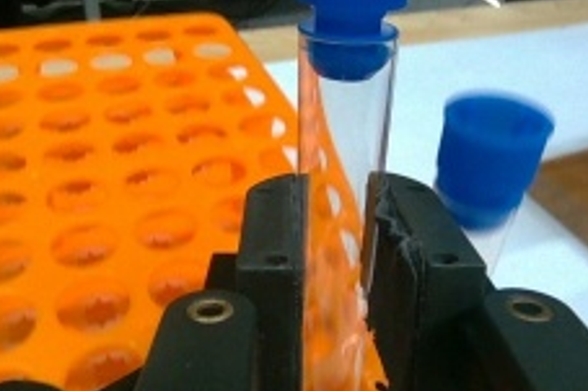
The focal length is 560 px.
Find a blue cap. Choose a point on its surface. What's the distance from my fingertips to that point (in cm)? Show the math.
Where the fingertips would meet: at (334, 237), depth ≈ 11.2 cm
Blue cap: at (498, 128), depth ≈ 8.5 cm
Ahead = object depth − fingertip depth = 8.5 − 11.2 = -2.7 cm
Right of the fingertips ≈ 2.3 cm
Down from the fingertips ≈ -1.8 cm
Total distance = √(ahead² + right² + down²) = √((-2.7)² + 2.3² + (-1.8)²) = 4.0 cm
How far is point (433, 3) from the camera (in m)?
2.221
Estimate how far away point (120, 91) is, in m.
0.227
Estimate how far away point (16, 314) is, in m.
0.137
